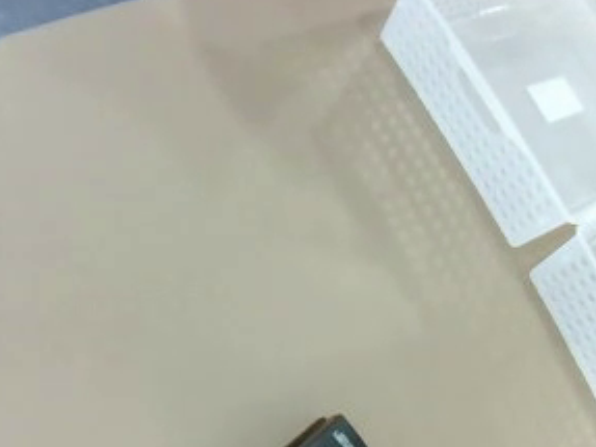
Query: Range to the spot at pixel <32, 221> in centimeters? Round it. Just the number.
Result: 43
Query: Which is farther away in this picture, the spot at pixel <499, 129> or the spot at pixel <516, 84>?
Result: spot at pixel <516, 84>
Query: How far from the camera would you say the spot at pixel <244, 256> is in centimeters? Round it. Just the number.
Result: 47
